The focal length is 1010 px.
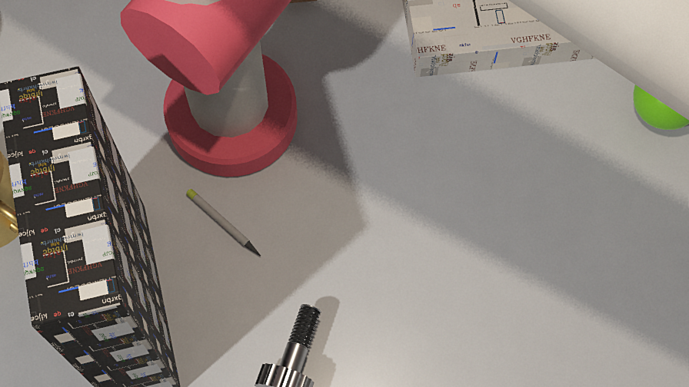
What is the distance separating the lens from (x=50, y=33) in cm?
103.8

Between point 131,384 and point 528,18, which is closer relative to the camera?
point 131,384

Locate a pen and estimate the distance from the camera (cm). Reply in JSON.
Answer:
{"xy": [221, 220], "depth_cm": 94.9}

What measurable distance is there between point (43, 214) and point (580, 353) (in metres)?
0.490

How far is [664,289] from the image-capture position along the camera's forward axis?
0.931 m

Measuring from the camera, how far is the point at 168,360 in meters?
0.844

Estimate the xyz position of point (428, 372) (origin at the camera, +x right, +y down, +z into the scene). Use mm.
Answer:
(75, 159, 900)

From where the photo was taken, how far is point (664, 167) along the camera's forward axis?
3.216ft

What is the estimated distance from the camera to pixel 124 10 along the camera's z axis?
78.5 centimetres

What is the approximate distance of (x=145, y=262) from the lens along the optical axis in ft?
2.798

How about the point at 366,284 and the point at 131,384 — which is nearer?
the point at 131,384

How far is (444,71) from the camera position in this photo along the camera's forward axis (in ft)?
3.326

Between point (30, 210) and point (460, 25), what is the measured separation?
19.26 inches

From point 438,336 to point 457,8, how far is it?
1.075ft

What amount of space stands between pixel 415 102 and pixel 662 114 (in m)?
0.235

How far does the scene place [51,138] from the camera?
697 mm

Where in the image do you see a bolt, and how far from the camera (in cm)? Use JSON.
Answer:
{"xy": [292, 354], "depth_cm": 87.3}

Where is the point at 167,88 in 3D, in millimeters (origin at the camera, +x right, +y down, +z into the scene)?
(-177, -105, 1013)
